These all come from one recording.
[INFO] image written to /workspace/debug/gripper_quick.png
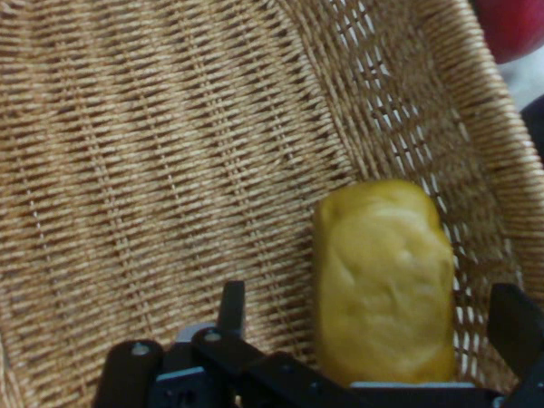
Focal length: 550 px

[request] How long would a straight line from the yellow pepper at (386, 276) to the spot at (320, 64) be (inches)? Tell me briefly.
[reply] Estimated: 4.6 inches.
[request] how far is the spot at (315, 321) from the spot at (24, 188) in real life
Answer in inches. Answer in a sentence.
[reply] My estimate is 5.8 inches.
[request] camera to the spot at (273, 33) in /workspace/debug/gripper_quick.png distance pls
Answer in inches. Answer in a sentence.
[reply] The camera is 10.7 inches from the spot at (273, 33) in /workspace/debug/gripper_quick.png.
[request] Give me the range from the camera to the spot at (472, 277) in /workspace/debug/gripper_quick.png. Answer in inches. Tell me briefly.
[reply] Around 8.9 inches.
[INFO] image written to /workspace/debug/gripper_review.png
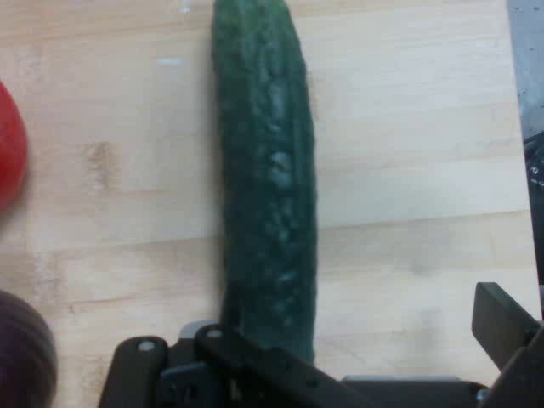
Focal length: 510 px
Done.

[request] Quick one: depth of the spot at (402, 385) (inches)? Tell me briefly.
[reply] Around 4.3 inches.
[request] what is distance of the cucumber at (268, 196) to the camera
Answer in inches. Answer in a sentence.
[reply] The depth is 7.7 inches.
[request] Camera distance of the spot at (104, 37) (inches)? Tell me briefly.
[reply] Depth: 9.4 inches.
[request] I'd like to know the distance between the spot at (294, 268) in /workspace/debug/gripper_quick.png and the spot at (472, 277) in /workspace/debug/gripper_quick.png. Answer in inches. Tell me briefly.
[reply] Somewhere around 3.0 inches.
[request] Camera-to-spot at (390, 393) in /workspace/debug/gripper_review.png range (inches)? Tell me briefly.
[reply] 4.2 inches or so.
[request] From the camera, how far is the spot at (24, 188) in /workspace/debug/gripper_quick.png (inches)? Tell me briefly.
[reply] Close to 9.9 inches.
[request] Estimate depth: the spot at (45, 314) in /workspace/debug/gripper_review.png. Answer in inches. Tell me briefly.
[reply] Depth: 9.2 inches.
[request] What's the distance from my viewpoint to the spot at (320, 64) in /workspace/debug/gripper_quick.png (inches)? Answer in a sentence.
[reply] I'd estimate 10.5 inches.
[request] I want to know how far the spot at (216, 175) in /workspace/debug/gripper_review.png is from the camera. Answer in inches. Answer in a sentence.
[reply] It's roughly 9.2 inches from the lens.
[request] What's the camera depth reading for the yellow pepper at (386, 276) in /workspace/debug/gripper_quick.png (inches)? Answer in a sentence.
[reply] The camera is 8.0 inches from the yellow pepper at (386, 276) in /workspace/debug/gripper_quick.png.
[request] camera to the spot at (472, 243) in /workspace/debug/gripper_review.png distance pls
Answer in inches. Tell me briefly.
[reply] Approximately 9.0 inches.
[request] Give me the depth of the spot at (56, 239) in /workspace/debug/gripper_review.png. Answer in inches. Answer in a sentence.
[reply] It's about 9.2 inches away.
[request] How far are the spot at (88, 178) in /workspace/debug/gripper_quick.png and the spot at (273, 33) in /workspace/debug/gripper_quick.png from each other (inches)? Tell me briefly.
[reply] Just about 4.5 inches.
